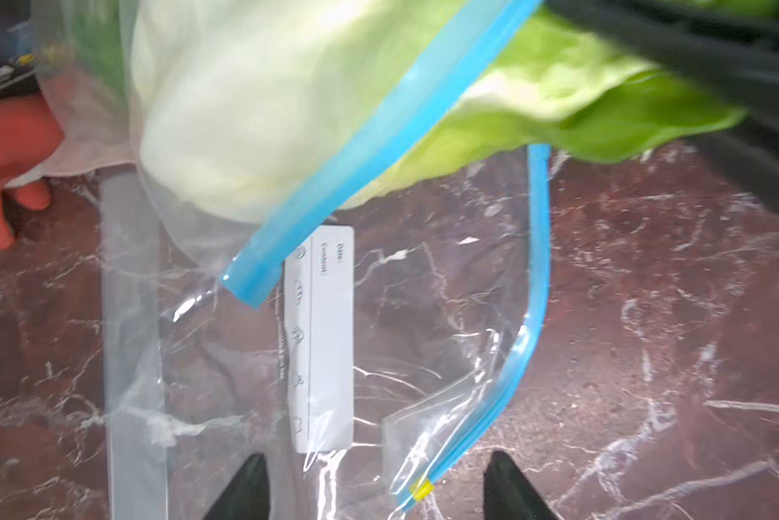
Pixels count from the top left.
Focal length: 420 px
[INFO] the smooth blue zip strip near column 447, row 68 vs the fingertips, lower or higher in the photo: Higher.
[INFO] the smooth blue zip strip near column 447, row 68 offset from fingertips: Right: 1.5 centimetres / up: 7.6 centimetres / forward: 3.3 centimetres.
